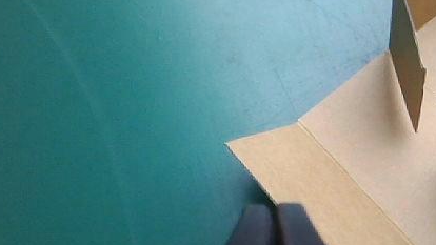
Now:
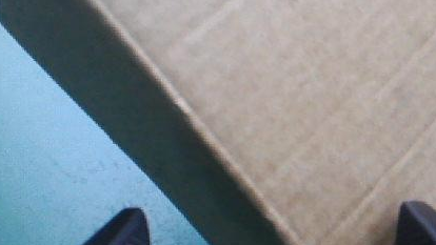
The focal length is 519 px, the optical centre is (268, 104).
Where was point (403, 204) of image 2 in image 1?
on the gripper
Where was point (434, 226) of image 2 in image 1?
on the gripper
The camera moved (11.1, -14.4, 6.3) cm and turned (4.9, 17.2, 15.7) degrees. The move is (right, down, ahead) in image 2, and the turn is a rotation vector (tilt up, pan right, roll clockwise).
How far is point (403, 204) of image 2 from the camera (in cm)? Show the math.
Same point in image 1: it moves with the camera, so can't triangulate
Estimated depth ≈ 11.3 cm
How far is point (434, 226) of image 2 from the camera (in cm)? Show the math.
Same point in image 1: it moves with the camera, so can't triangulate
Estimated depth ≈ 10.1 cm
